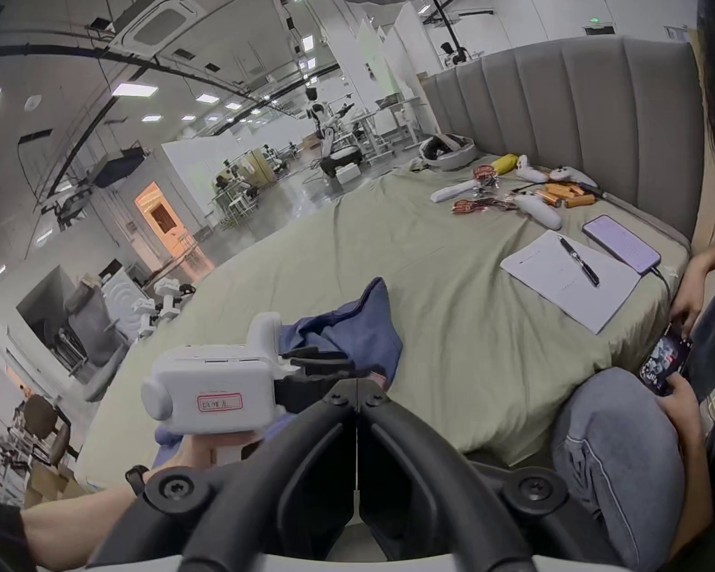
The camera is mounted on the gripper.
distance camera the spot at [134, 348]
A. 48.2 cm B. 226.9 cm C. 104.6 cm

C. 104.6 cm

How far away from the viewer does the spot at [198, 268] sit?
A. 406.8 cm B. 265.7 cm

A. 406.8 cm

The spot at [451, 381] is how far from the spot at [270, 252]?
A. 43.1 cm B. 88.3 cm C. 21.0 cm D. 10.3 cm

B. 88.3 cm

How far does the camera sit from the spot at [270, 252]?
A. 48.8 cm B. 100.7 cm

B. 100.7 cm

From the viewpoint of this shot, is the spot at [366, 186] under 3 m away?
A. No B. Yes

B. Yes

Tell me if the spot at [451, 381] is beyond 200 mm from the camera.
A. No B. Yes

B. Yes

